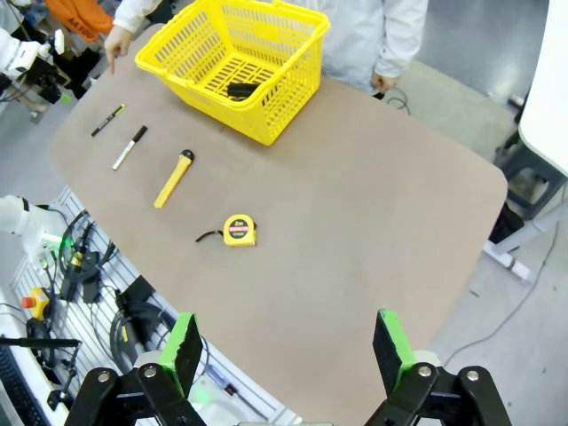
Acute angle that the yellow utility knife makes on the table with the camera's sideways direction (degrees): 62
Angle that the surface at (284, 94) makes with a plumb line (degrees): 11
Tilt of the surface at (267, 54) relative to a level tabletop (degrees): 84
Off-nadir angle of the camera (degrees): 23
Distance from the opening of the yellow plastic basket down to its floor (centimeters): 18.3
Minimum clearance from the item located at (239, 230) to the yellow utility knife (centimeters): 12.3
